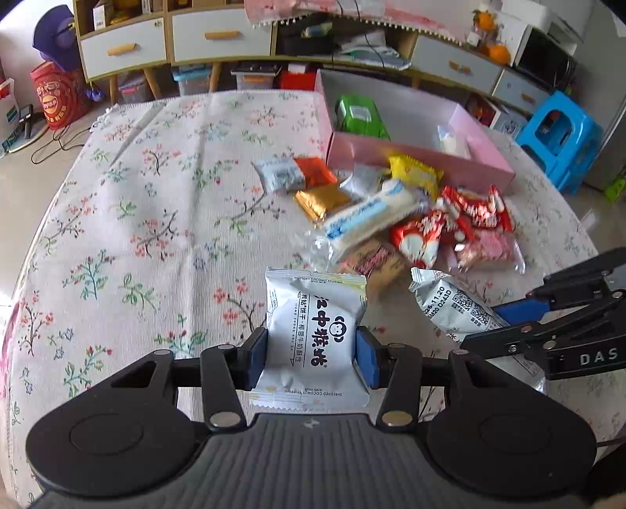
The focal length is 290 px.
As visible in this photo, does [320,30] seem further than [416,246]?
Yes

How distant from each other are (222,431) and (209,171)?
0.872ft

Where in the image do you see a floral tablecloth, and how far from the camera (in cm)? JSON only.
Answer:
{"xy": [128, 219], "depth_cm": 22.7}

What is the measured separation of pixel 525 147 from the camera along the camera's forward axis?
1129mm

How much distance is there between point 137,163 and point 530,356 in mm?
380

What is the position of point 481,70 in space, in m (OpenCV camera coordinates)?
(0.763, -0.871, 0.910)

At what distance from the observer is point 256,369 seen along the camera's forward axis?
0.114 metres

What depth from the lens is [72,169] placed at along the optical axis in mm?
257

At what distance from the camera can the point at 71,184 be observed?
0.244m

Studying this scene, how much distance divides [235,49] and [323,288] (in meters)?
1.060

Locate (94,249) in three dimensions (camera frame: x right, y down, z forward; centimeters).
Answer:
(-19.0, -1.4, 20.5)

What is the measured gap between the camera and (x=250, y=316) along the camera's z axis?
0.197 m

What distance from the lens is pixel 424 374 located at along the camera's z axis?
0.293 ft

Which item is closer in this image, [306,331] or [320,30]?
[306,331]

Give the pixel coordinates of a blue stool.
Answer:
(564,136)

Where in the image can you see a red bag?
(54, 98)

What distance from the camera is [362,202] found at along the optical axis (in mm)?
234

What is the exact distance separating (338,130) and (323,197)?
9.3cm

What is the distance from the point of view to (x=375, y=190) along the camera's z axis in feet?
0.816

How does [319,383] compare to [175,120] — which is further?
[175,120]
